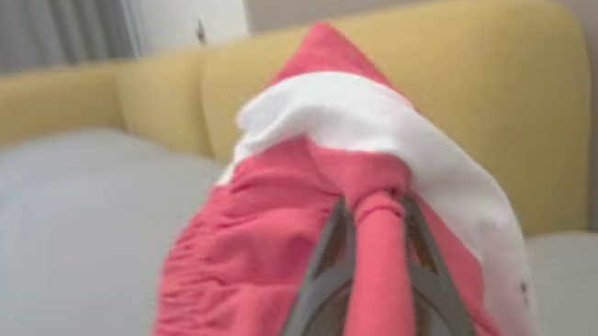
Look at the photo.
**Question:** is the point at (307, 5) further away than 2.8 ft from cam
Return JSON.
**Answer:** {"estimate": true}

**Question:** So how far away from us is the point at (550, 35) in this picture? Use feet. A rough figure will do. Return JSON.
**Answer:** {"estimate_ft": 2}

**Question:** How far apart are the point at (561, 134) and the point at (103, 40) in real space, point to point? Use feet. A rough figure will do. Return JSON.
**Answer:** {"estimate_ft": 11}

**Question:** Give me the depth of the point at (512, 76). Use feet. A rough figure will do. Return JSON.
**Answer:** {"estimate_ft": 2}

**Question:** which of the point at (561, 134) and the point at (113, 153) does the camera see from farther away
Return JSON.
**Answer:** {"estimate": "point at (113, 153)"}

